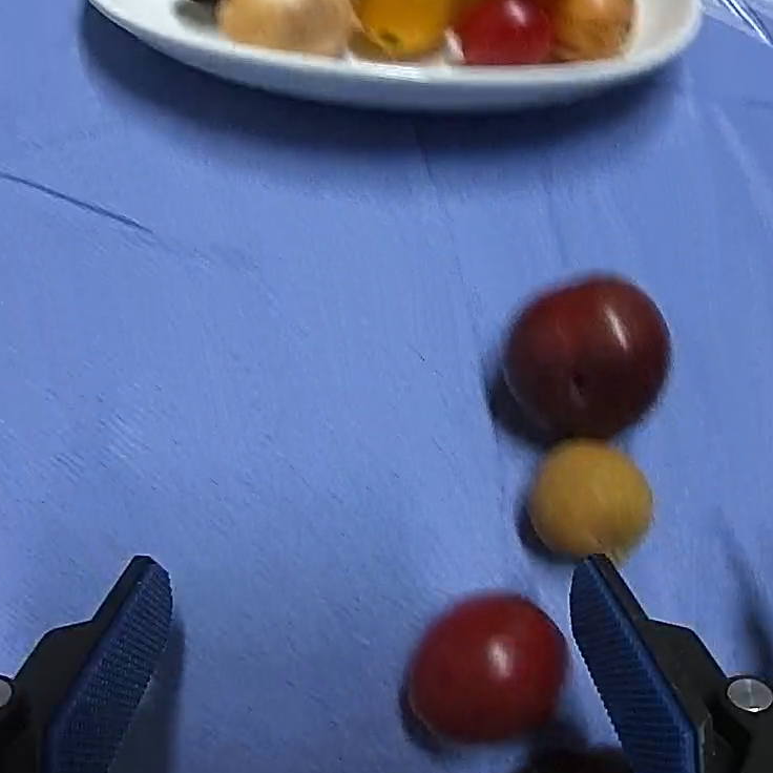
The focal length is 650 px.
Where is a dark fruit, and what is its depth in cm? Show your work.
Position in the image: (588, 355)
Edge pixels: (546, 293), (632, 422)
Size in pixels = sqrt((632 - 546)**2 + (422 - 293)**2) = 155 px
Actual size ~ 3.5 cm
Depth = focal length * actual size / size in pixels = 650 * 3.5 / 155 = 14.7 cm
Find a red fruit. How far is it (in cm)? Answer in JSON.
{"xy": [488, 663], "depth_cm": 11.4}
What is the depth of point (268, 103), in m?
0.200
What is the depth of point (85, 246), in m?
0.174
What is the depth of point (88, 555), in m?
0.140
